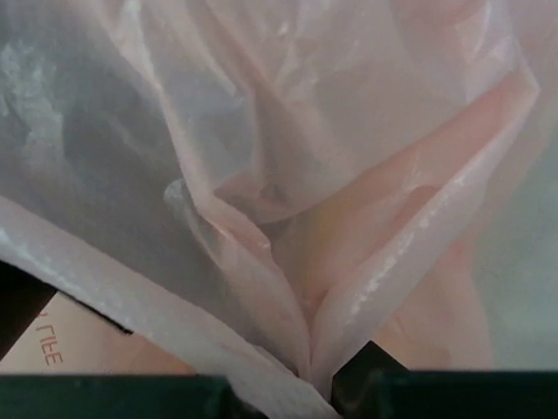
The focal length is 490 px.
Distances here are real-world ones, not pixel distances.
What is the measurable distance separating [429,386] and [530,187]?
16.4 centimetres

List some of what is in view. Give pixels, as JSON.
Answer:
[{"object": "plastic bag", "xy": [326, 182]}]

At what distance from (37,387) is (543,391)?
0.033 m

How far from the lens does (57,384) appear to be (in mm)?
33

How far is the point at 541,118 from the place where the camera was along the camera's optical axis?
175mm

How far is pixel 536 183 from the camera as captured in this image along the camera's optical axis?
173mm

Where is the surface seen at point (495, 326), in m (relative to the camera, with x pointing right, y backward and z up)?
(0.079, -0.172, -0.042)

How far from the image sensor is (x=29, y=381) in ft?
0.110

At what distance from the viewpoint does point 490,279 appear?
17.4 cm

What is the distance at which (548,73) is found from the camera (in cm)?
17.6

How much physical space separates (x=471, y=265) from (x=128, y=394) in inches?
6.57

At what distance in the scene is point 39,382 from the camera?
0.033 m

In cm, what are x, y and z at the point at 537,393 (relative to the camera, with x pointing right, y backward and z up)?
(1.7, -3.0, -1.2)

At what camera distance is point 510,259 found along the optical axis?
0.172m
